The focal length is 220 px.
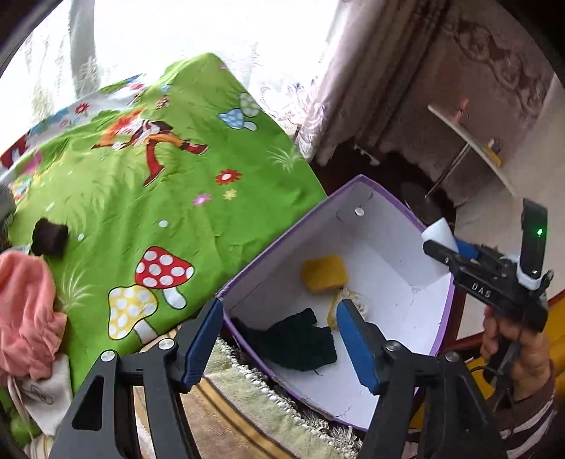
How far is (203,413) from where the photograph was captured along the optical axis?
0.343ft

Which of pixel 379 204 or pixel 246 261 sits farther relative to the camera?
pixel 379 204

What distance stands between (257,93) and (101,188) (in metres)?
0.827

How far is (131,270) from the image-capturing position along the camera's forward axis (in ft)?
0.606

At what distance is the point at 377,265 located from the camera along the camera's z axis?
1.261ft

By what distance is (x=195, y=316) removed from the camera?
0.626 ft

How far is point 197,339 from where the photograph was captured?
0.079m

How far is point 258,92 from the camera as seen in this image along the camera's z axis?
0.786 meters

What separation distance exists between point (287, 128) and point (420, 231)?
1.037 m

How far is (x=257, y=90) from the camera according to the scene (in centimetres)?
77.5

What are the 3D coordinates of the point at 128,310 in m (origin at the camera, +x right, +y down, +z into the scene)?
(-0.141, 0.062, 0.162)

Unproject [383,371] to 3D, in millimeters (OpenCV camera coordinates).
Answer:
(38, 46, 62)

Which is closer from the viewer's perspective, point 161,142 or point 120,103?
point 161,142

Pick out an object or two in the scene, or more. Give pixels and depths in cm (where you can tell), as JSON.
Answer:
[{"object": "dark green glove", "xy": [299, 340], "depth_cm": 27.7}, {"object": "green cartoon sheet", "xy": [141, 197], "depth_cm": 23.2}, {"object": "purple-edged box", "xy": [395, 226], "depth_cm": 34.4}, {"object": "yellow sponge", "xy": [323, 272], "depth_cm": 31.7}, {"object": "pink garment", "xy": [25, 307]}]

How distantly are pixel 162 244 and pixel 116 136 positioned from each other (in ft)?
0.935

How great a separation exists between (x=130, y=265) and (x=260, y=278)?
167mm

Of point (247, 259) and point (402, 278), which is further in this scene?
point (402, 278)

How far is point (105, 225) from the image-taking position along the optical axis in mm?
202
